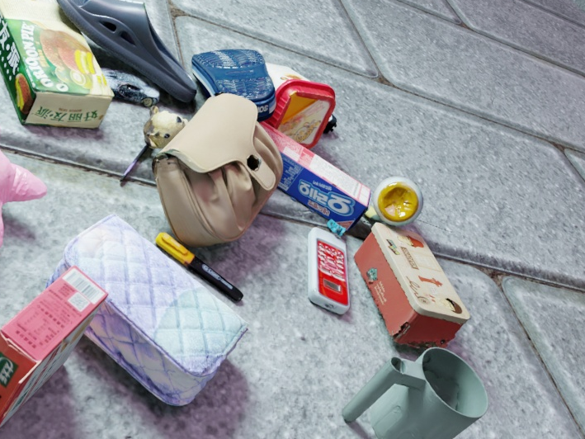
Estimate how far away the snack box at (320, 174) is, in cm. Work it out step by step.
Opposite edges: (261, 124), (370, 193)
Physical size across the view ≈ 18.9 cm
Size in pixels = √((370 − 261)² + (193 − 124)²) = 129 px
Focal length ≈ 760 px
Distance = focal length × physical size ÷ size in pixels = 760 × 18.9 ÷ 129 = 111.3 cm
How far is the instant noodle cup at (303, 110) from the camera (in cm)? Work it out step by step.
Opposite edges: (267, 63), (313, 146)
Physical size across the view ≈ 15.1 cm
Size in pixels = √((313 − 267)² + (146 − 63)²) = 95 px
Distance = focal length × physical size ÷ size in pixels = 760 × 15.1 ÷ 95 = 120.8 cm
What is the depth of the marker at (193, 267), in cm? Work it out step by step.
Opposite edges: (157, 236), (241, 300)
Physical size across the view ≈ 12.5 cm
Size in pixels = √((241 − 157)² + (300 − 236)²) = 106 px
Distance = focal length × physical size ÷ size in pixels = 760 × 12.5 ÷ 106 = 89.6 cm
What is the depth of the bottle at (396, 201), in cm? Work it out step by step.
Opposite edges: (370, 203), (423, 203)
Physical size across the view ≈ 7.9 cm
Size in pixels = 423 − 370 = 53 px
Distance = focal length × physical size ÷ size in pixels = 760 × 7.9 ÷ 53 = 113.3 cm
